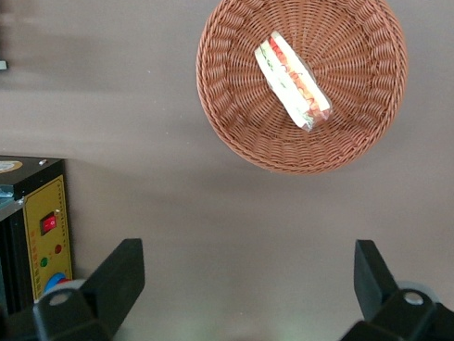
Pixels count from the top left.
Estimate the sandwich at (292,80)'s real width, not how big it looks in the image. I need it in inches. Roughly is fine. Maybe 2 in.
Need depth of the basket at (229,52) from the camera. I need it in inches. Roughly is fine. Estimated at 21 in.
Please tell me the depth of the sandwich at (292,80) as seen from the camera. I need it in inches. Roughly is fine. Roughly 19 in.
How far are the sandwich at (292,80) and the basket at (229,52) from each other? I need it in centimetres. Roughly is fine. Estimated: 12 cm.
